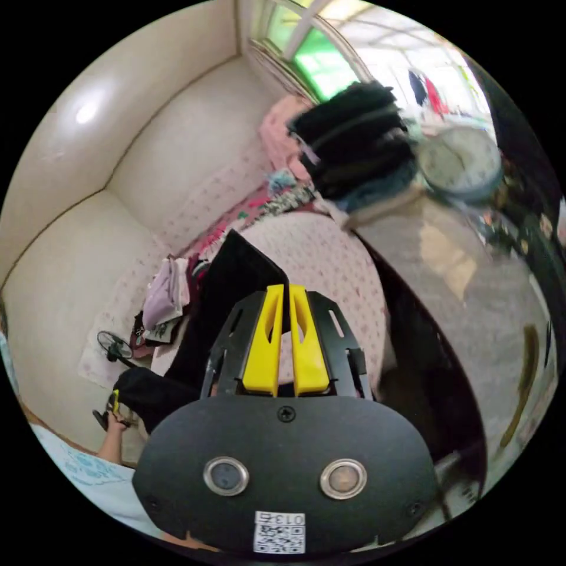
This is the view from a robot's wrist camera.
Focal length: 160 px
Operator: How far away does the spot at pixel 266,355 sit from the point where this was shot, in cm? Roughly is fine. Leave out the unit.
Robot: 7
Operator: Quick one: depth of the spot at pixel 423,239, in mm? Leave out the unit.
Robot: 348
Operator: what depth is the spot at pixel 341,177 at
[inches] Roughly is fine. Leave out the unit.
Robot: 17
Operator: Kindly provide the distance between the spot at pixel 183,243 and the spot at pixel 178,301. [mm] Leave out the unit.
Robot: 2824
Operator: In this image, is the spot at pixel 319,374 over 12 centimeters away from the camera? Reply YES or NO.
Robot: NO
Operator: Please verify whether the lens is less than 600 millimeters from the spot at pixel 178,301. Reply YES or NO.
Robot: NO
